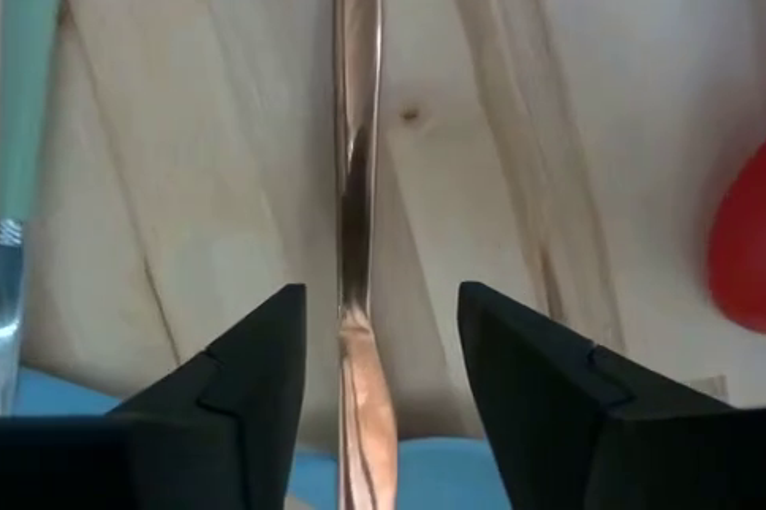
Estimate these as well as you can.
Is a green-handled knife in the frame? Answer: yep
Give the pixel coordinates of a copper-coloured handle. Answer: (355, 178)
